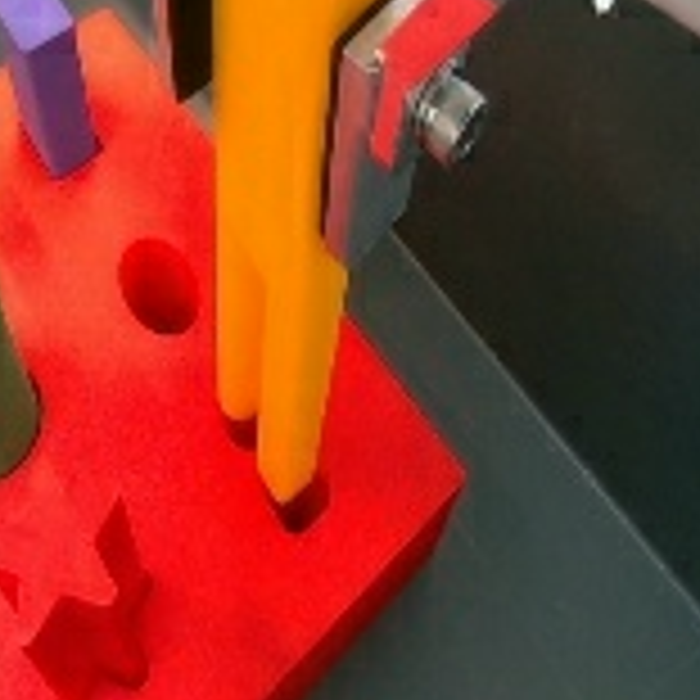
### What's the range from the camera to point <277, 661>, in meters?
0.209

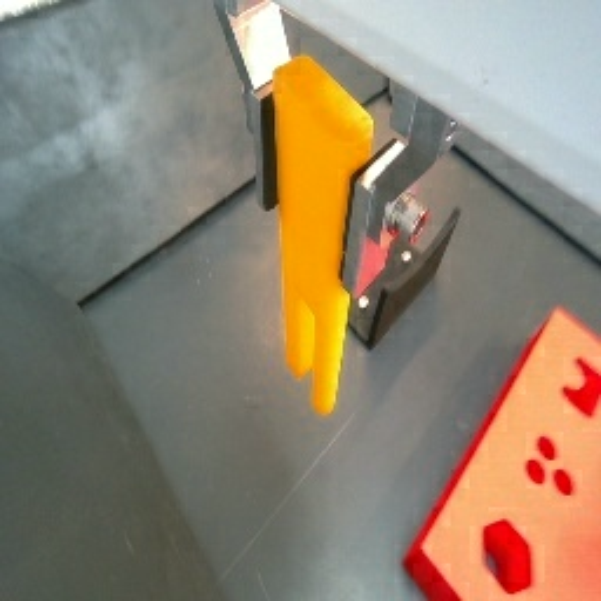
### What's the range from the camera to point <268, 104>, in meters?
0.126

